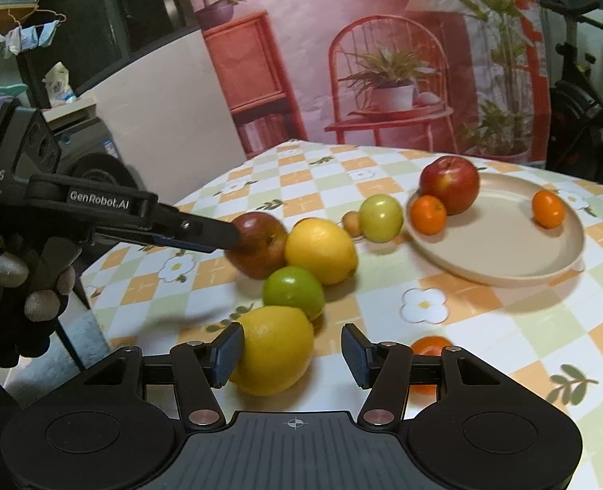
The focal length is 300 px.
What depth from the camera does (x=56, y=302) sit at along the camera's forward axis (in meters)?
0.145

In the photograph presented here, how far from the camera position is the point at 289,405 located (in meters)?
0.173

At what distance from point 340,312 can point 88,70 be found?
5.475 feet

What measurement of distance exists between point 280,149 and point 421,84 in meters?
0.550

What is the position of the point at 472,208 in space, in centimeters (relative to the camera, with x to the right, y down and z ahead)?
(18.9, -4.3, 28.9)

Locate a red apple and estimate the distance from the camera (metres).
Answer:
[451, 184], 0.260 metres

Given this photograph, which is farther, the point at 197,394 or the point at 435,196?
the point at 435,196

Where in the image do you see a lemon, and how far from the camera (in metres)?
(274, 349), 0.135 metres

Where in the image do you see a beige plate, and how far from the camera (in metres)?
(505, 257), 0.222 metres

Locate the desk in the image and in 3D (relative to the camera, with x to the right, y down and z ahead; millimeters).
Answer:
[524,313], at (170, 49, 174)

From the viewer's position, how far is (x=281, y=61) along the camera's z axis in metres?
0.774

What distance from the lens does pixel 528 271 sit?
0.653 feet

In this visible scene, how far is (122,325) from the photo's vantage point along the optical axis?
0.924 ft

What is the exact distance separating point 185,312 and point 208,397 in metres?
0.237

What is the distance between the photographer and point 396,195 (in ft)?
1.201

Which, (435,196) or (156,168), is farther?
(156,168)

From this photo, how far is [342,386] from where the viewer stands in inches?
6.95

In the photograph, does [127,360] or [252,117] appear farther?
[252,117]

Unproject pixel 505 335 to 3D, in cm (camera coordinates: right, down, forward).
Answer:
(14.5, 6.1, 16.6)

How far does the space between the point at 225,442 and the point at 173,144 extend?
136.0 cm

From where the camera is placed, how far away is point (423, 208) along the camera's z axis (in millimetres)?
263
